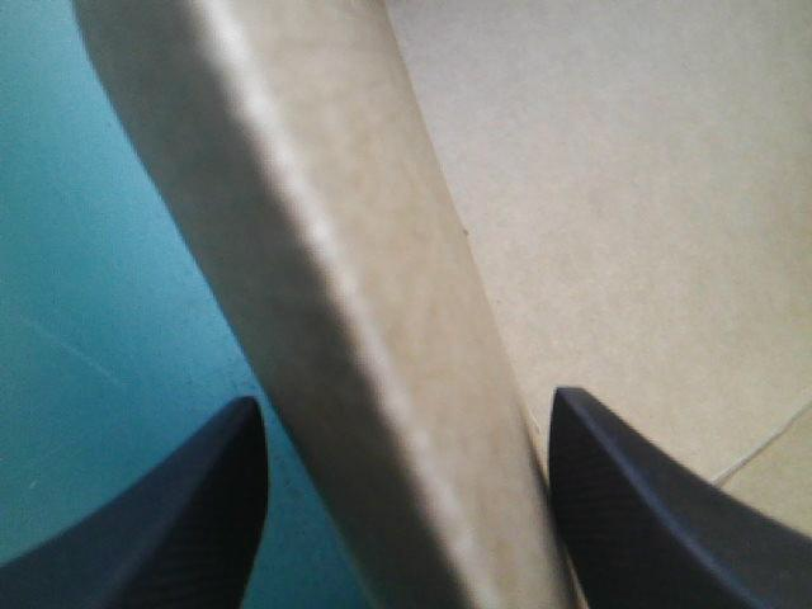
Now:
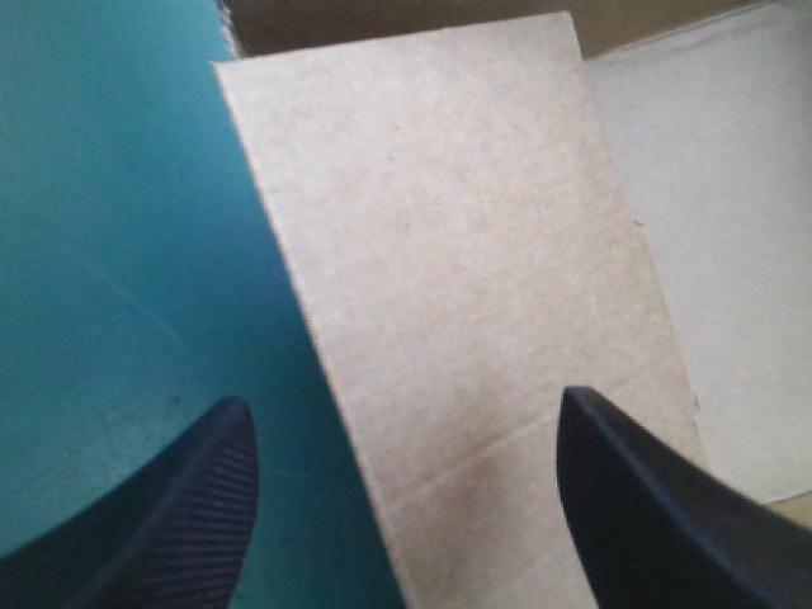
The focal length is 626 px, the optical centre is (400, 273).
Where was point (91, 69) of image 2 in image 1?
[53, 201]
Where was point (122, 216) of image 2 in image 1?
[78, 299]
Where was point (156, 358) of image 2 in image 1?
[107, 399]
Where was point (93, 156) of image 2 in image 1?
[55, 260]
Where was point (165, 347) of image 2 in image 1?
[113, 389]
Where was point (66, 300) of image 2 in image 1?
[37, 364]
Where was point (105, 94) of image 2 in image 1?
[64, 217]
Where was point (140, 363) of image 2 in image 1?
[94, 404]
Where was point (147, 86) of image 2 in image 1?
[94, 209]
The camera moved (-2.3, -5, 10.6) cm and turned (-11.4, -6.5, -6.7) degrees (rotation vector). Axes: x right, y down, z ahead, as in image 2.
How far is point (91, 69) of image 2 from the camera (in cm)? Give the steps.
Match in image 1: (53, 201)
Lens distortion: small
Corrected for the turn = (53, 201) rotated by (11.4, 6.5, 6.7) degrees = (144, 41)
Shift in x = 144 - 91 = 53 px
Pixels from centre = 144 - 400 = -256 px
Depth = (focal length * move right - pixels from centre * move ahead) / shift = (626 * (-2.3) - (-256) * 10.6) / 53 = (-1439.8 - (-2713.6)) / 53 = 1273.8 / 53 = 24.0 cm
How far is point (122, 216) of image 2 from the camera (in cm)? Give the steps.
Match in image 1: (78, 299)
Lens distortion: small
Corrected for the turn = (78, 299) rotated by (11.4, 6.5, 6.7) degrees = (165, 143)
Shift in y = 143 - 216 = -73 px
Pixels from centre = 143 - 273 = -130 px
Depth = (focal length * move down - pixels from centre * move ahead) / shift = (626 * (-5) - (-130) * 10.6) / (-73) = (-3130 - (-1378)) / (-73) = -1752 / (-73) = 24.0 cm
